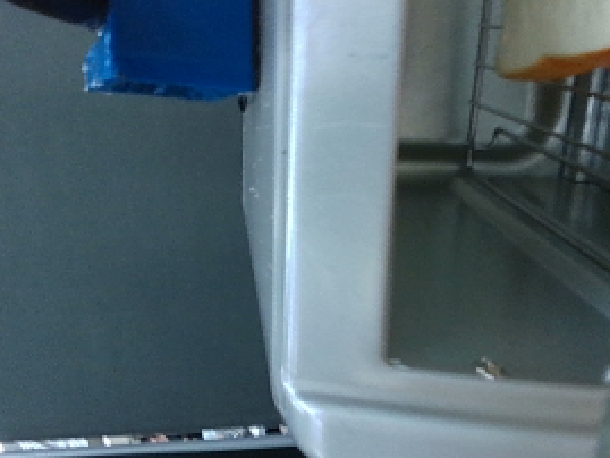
Prompt: Distance, point (141, 447) to point (69, 420)? I need it in mm. Tell me briefly.
Response: Roughly 78 mm.

Prompt: Distance, point (123, 307) to point (368, 286)? I need it in mm. Tell me briefly.
Response: Roughly 518 mm.

Prompt: Distance, point (26, 316) to point (277, 66)? I need it in mm. Tell me briefly.
Response: Roughly 552 mm.

Prompt: Does the gap between the lens and point (141, 447) exceed 520 mm?
Response: Yes

